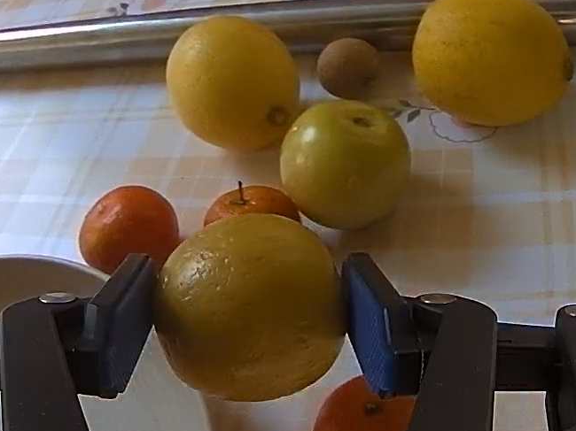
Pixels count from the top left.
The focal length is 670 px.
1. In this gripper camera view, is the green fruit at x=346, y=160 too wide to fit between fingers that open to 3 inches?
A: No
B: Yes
A
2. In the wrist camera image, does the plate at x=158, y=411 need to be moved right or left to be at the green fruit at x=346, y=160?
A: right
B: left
A
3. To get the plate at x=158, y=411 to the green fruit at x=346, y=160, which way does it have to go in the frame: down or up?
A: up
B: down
A
